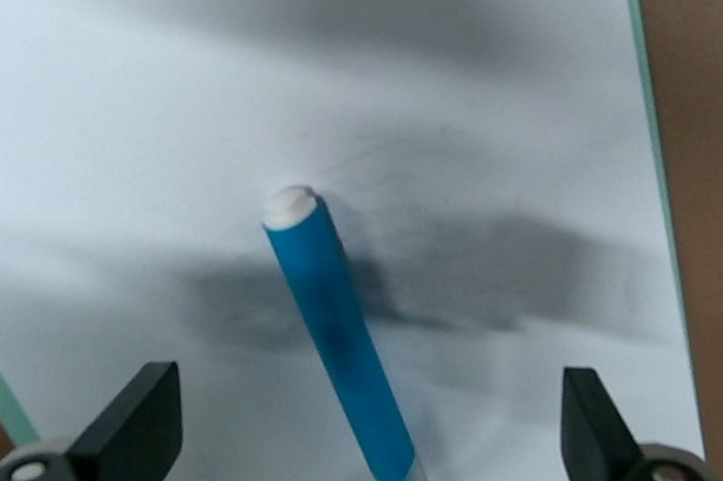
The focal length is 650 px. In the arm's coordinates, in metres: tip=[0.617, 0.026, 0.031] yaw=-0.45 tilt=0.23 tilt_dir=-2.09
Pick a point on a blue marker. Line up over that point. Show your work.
Blue marker: pixel (343, 354)
Spot straight below the gripper: (384, 312)
Offset right in the image ≈ -0.012 m
Offset up in the image ≈ -0.008 m
Image right, in the arm's axes = (cos(yaw), sin(yaw)) = (cos(-0.45), sin(-0.45)) = (0.900, -0.435)
Image up, in the arm's axes = (-sin(yaw), cos(yaw)) = (0.435, 0.900)
Move = offset right × image right + offset up × image up = -0.012 × (0.900, -0.435) + (-0.008) × (0.435, 0.900) = (-0.014, -0.002) m
Target = tip + move = (0.617, 0.026) + (-0.014, -0.002) = (0.603, 0.024) m
Distance to move = √((-0.014)² + (-0.002)²) = 0.014 m
Lined up already (within 0.02 m)? 0.014 < 0.02, so yes
